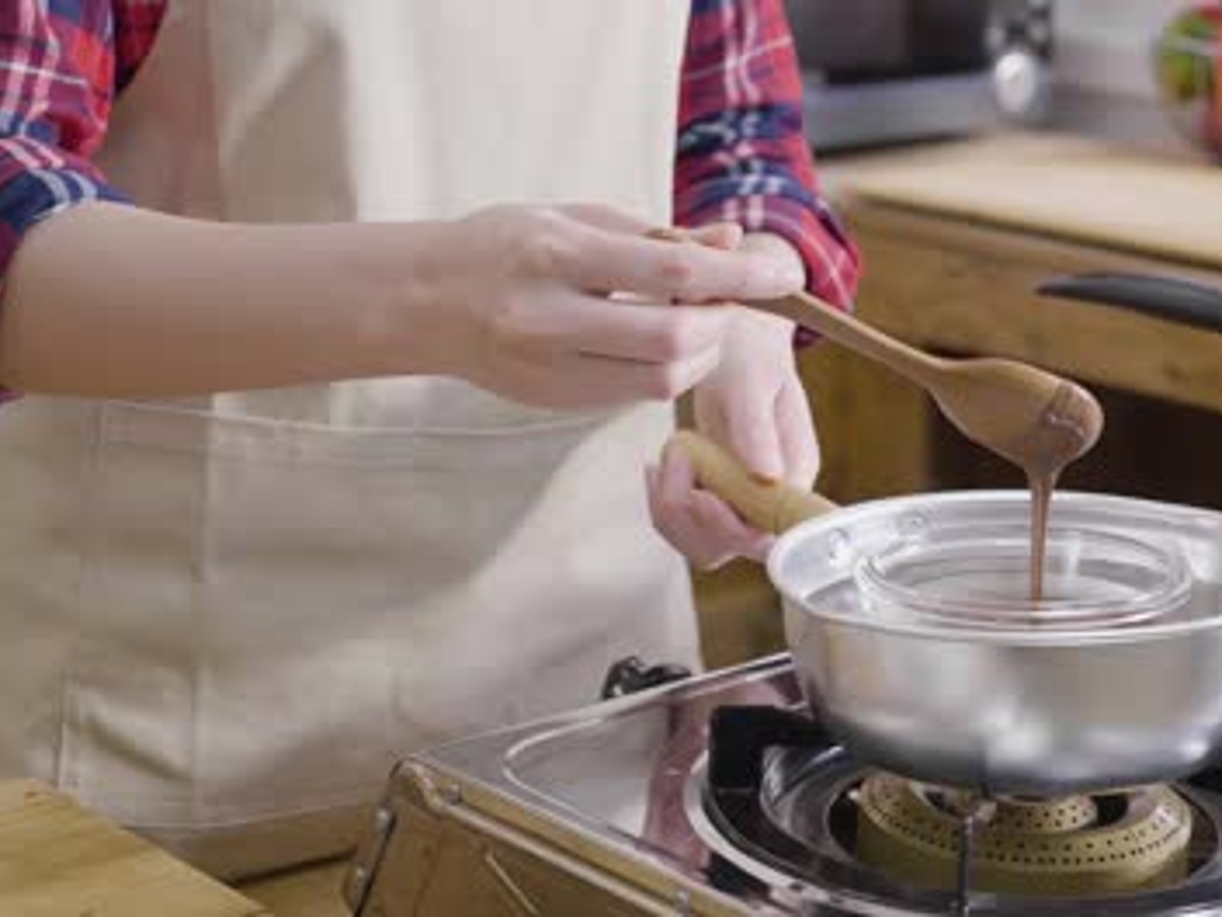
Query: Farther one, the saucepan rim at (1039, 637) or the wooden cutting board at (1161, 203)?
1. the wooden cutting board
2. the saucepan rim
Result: 1.
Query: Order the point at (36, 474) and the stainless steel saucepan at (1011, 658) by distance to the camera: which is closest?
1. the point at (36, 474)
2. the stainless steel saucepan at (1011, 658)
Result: 2.
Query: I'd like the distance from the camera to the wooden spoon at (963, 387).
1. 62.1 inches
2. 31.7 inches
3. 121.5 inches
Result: 1.
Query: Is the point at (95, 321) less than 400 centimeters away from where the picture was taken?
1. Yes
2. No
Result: 1.
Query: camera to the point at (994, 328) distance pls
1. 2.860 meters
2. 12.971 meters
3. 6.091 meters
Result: 1.
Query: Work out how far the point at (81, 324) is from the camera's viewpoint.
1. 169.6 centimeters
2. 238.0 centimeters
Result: 1.
